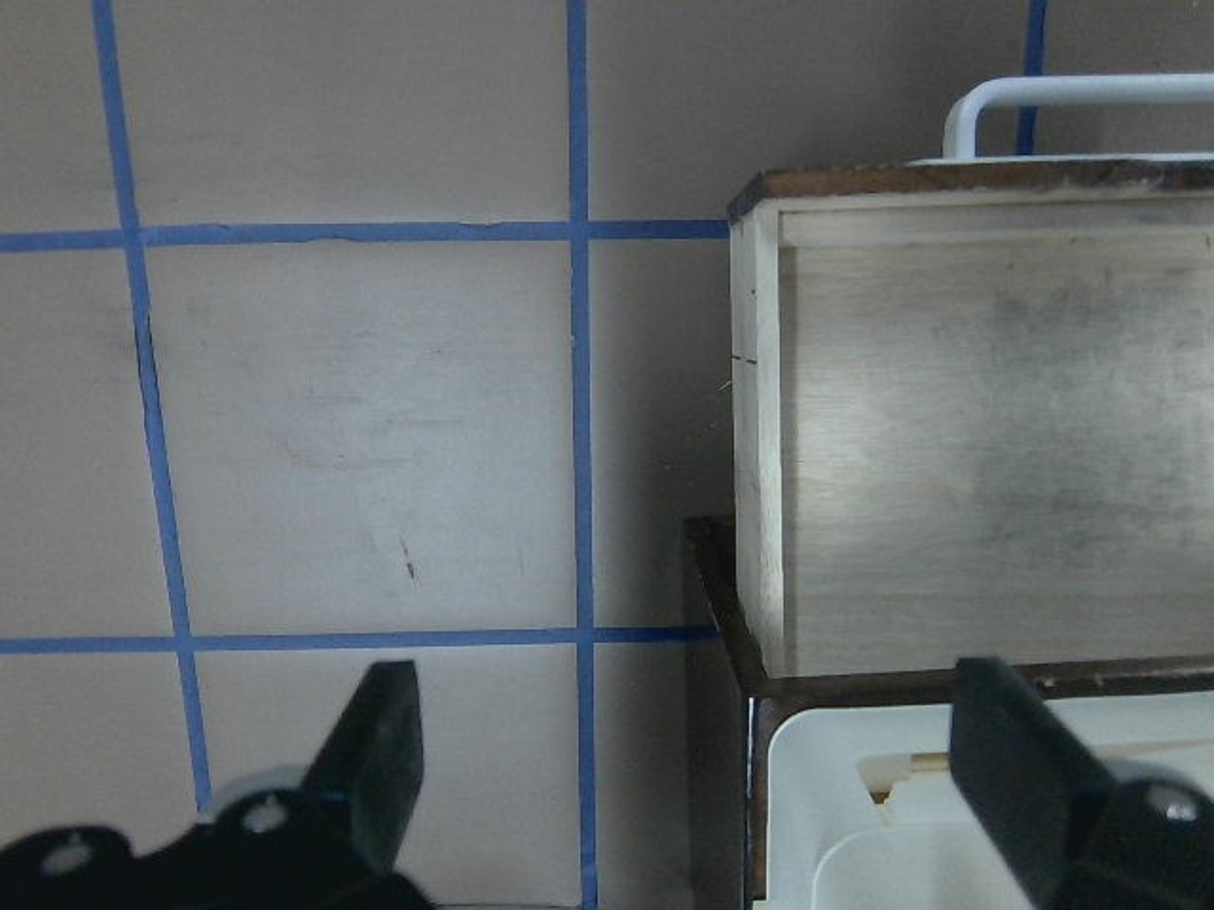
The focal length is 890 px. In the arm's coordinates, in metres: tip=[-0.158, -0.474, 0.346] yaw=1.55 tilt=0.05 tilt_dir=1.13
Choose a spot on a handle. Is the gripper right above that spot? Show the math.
Handle: pixel (1152, 86)
Where the gripper would land: (630, 386)
Error right in the image ≈ 0.229 m
Error up in the image ≈ 0.140 m
Image right, in the arm's axes = (cos(yaw), sin(yaw)) = (cos(1.55), sin(1.55)) = (0.021, 1.000)
Image up, in the arm's axes = (-sin(yaw), cos(yaw)) = (-1.000, 0.021)
Move = error right × image right + error up × image up = 0.229 × (0.021, 1.000) + 0.140 × (-1.000, 0.021) = (-0.135, 0.232) m
Target = tip + move = (-0.158, -0.474) + (-0.135, 0.232) = (-0.293, -0.242) m
Distance to move = √((-0.135)² + 0.232²) = 0.268 m
Lined up (within 0.02 m)? 0.268 ≥ 0.02, so no
